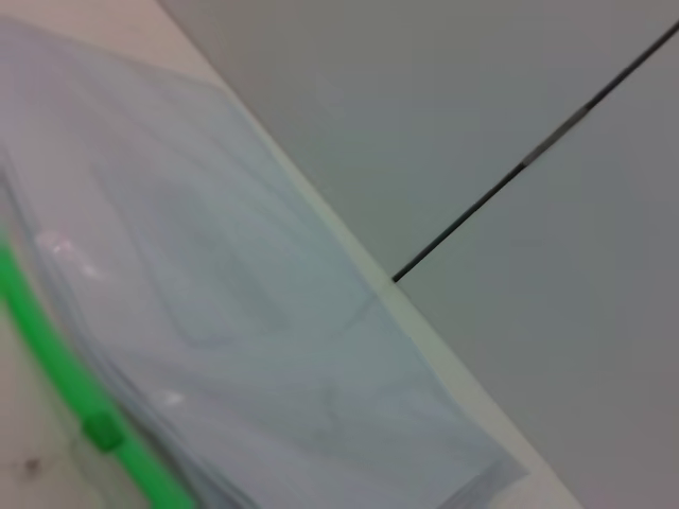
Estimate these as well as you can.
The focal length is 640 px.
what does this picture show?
it's a blurry close-up of a pale plastic pouch with a green strip, lying on a light surface beside grey panels.
Please report the distance between the lens and the point at (424, 275). (Unit: centimetres)
Around 45.3 centimeters
The point seen at (213, 266) and the point at (27, 276): which of them is farther from the lens?
The point seen at (213, 266)
Range to the slider seen at (102, 429)? (Unit: centimetres)
Around 19.7 centimeters
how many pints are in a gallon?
8 pints
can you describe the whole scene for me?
a pale, slightly see-through plastic pouch or bag lies on a light surface, with a bright green zip-like strip along one side. next to it are smooth grey panels with a dark narrow gap between them. the picture is tilted and a bit blurry.
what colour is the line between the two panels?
mostly black or dark grey
Depth reading at the green zipper seen at (53, 344)? (Unit: centimetres)
Around 20.6 centimeters
